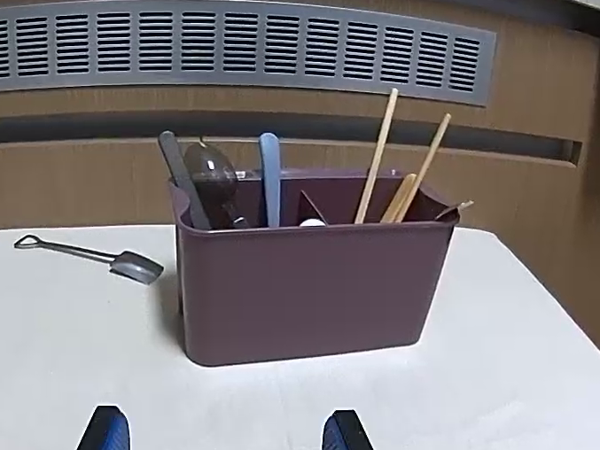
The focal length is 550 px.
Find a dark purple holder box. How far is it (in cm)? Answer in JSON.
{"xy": [262, 292], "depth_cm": 34.3}
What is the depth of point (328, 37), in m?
0.46
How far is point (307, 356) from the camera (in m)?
0.38
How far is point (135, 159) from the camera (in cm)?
51.1
